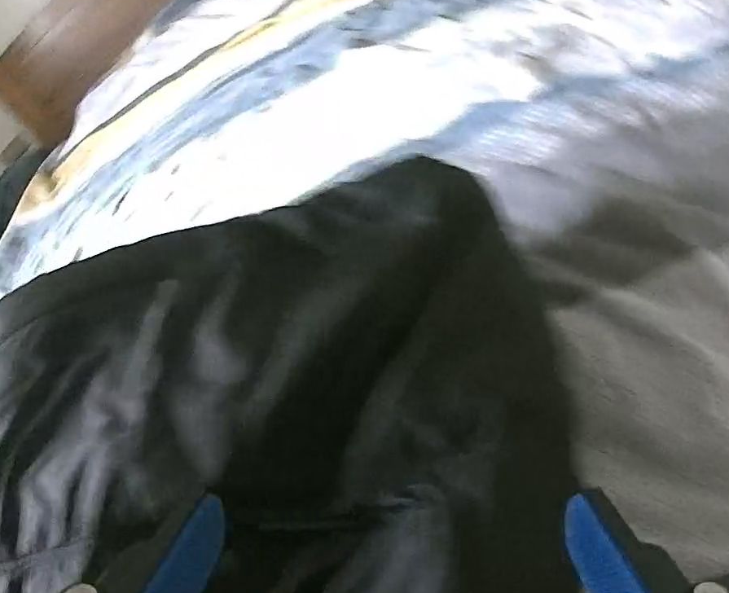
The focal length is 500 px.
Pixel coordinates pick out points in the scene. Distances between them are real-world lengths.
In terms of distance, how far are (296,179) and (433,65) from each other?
220 millimetres

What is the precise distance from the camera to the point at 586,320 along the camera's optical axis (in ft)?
0.889

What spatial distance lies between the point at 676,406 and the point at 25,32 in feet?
6.466

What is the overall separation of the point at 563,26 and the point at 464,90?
0.176 metres

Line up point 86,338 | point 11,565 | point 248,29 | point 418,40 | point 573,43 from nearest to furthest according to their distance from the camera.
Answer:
point 11,565 → point 86,338 → point 573,43 → point 418,40 → point 248,29

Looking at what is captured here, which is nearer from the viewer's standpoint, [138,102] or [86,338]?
[86,338]

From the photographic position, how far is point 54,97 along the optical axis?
145.7 centimetres

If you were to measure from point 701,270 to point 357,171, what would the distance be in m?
0.332

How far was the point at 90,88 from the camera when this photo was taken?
1.462 m

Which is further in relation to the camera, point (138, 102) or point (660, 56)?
point (138, 102)

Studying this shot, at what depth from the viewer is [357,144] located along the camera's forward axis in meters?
0.521

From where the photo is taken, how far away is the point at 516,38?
52.4cm

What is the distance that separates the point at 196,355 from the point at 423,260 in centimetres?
10.2

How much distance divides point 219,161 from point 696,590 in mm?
724

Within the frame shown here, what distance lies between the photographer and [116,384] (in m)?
0.204

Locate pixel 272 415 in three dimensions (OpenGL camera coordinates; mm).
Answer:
(-34, -43, -176)

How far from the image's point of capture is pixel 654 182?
12.01 inches

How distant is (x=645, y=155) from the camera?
0.322 m

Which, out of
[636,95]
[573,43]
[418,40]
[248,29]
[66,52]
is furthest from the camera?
[66,52]

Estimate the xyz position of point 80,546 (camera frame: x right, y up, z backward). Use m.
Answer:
(-0.116, -0.095, -0.157)

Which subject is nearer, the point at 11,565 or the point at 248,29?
the point at 11,565

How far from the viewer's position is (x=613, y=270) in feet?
0.923

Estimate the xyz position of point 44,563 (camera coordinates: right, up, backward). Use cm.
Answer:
(-14.0, -10.8, -15.9)
